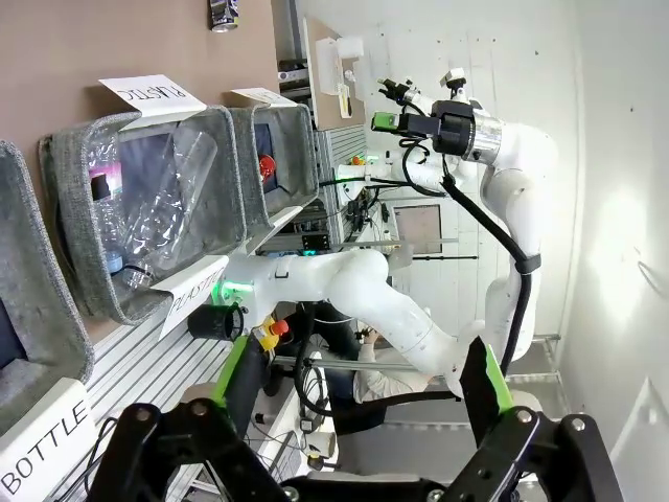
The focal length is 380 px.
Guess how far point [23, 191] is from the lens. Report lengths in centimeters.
about 23.9 cm

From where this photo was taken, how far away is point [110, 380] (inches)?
about 22.0 in

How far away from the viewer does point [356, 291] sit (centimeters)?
about 80.9 cm

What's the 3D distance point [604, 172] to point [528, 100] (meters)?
about 0.927 m

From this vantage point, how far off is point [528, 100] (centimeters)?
about 285.8 cm

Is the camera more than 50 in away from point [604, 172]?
yes

